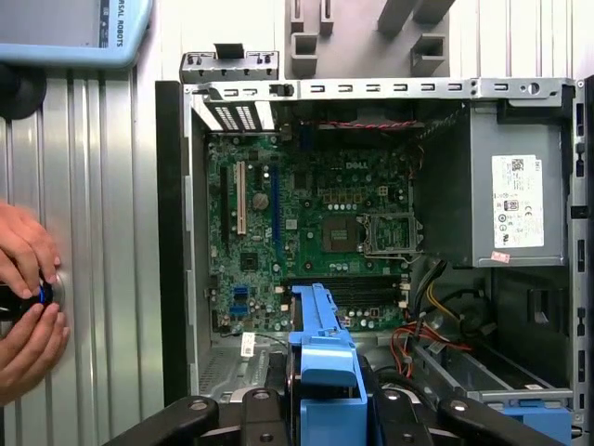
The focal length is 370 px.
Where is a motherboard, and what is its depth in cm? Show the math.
Pixel: (302, 214)
Opposite edges: (209, 233), (418, 231)
Size in the image = √((418 - 209)² + (233 - 231)²) = 209 px
True size ≈ 24.7 cm
Distance from the camera = focal length × true size / size in the image = 370 × 24.7 / 209 = 43.7 cm
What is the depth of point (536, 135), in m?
0.306
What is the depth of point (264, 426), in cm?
9.1
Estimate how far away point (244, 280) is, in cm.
44.7
